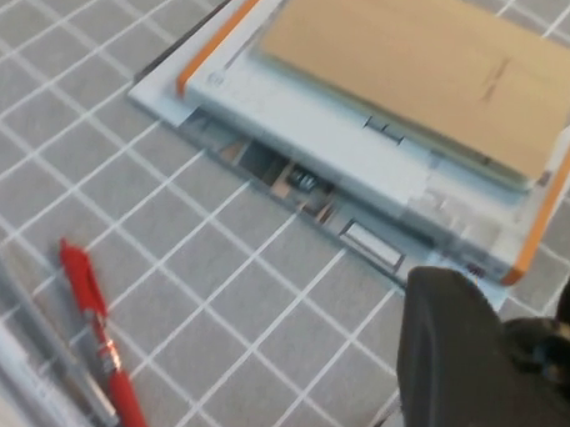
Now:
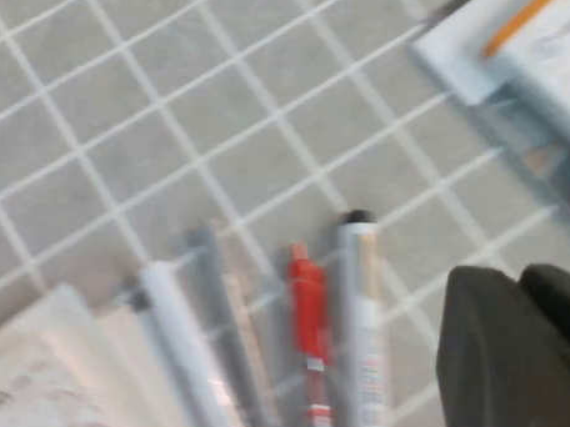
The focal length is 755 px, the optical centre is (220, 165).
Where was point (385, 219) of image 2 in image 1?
[130, 210]
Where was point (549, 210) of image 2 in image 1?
[246, 184]
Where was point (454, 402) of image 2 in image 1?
on the gripper
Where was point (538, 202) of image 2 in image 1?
[238, 180]
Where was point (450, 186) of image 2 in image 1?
[174, 180]
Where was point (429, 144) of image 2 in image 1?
[156, 150]
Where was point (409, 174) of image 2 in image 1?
[144, 173]
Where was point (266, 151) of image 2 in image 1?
[31, 175]
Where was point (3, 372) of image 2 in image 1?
out of view
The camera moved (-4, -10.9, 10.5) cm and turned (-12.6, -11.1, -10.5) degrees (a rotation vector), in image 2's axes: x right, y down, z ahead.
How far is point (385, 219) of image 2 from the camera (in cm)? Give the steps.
Match in image 1: (130, 210)
Lens distortion: small
With the camera's turn undone = (130, 210) rotated by (12.6, 11.1, 10.5) degrees = (285, 40)
Shift in y = 40 - 219 = -179 px
Pixels from centre = 40 - 165 = -125 px
Depth = (focal length * move down - pixels from centre * move ahead) / shift = (755 * (-10.9) - (-125) * 10.5) / (-179) = (-8229.5 - (-1312.5)) / (-179) = -6917 / (-179) = 38.6 cm
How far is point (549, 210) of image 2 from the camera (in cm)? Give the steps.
Match in image 1: (246, 184)
Lens distortion: small
With the camera's turn undone = (246, 184) rotated by (12.6, 11.1, 10.5) degrees = (409, 33)
Shift in y = 33 - 210 = -177 px
Pixels from centre = 33 - 165 = -132 px
Depth = (focal length * move down - pixels from centre * move ahead) / shift = (755 * (-10.9) - (-132) * 10.5) / (-177) = (-8229.5 - (-1386)) / (-177) = -6843.5 / (-177) = 38.7 cm
